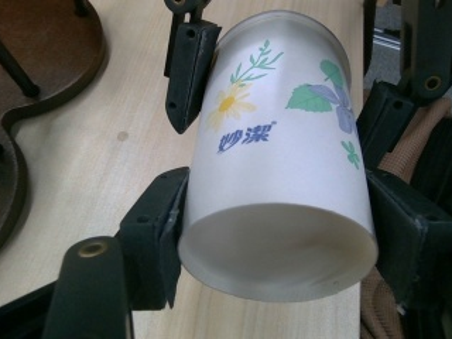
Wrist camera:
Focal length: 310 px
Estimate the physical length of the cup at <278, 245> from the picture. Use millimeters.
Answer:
87 millimeters
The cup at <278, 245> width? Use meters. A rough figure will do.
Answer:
0.04 meters
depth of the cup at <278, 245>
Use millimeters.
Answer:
72 millimeters
